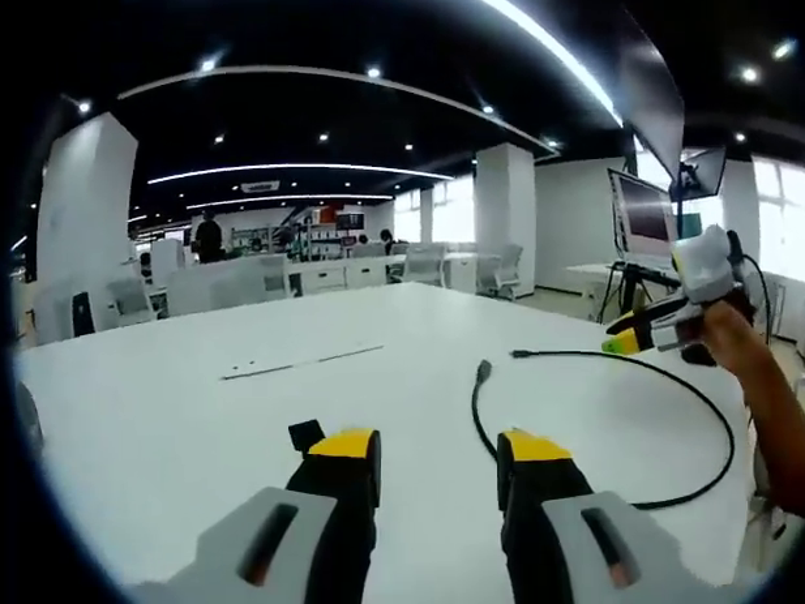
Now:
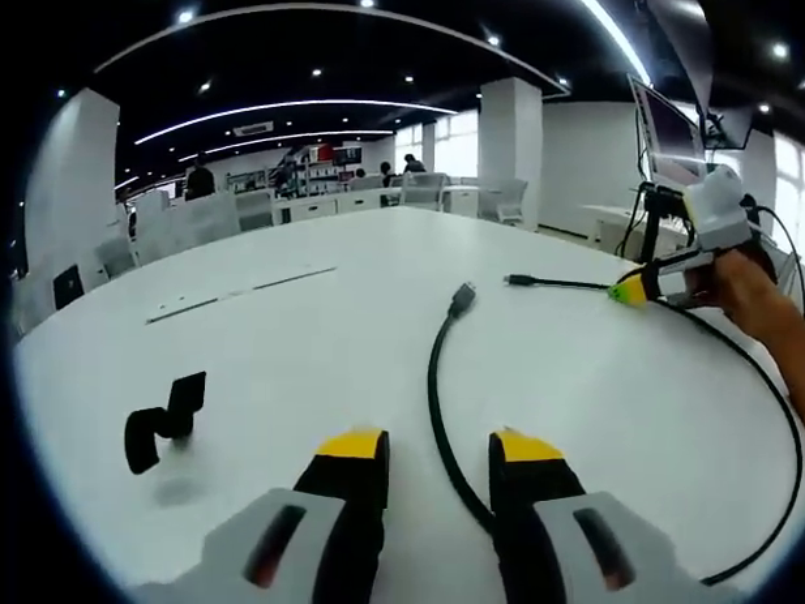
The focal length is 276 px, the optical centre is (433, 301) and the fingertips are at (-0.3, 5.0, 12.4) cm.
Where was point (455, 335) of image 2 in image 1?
[483, 394]
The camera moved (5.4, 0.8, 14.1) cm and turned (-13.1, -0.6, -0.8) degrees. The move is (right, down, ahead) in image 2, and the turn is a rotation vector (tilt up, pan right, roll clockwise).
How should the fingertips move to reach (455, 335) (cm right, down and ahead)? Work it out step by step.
Match in image 1: (483, 394)
Lens distortion: too large to triangulate
Depth by eye ≈ 20.5 cm
Right of the camera = (x - centre x) × depth / focal length = (455 - 433) × 20.5 / 276 = 1.6 cm
Down from the camera = (y - centre y) × depth / focal length = (335 - 301) × 20.5 / 276 = 2.5 cm
From the fingertips = (right, down, depth) - fingertips = (1.6, 2.5, 20.5) - (-0.3, 5.0, 12.4) = (1.9, -2.5, 8.1) cm
Between the fingers? no
